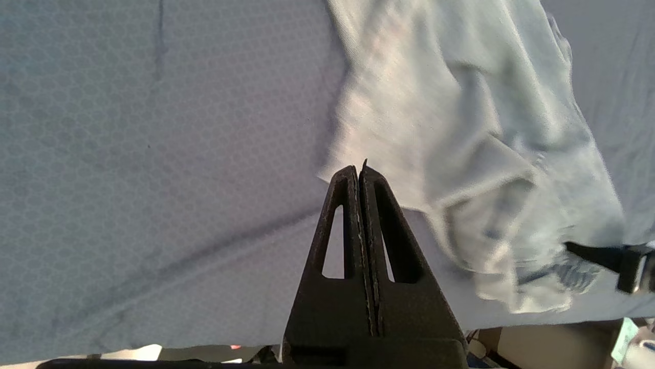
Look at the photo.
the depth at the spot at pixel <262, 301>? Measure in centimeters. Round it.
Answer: 30 cm.
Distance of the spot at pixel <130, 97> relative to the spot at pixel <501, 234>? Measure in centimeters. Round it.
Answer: 36 cm.
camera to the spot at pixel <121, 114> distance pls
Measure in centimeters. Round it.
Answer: 21 cm.
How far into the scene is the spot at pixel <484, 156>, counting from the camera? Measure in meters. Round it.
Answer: 0.34 m.
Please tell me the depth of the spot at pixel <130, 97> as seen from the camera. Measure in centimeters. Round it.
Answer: 21 cm.
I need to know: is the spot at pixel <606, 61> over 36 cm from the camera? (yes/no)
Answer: Yes.
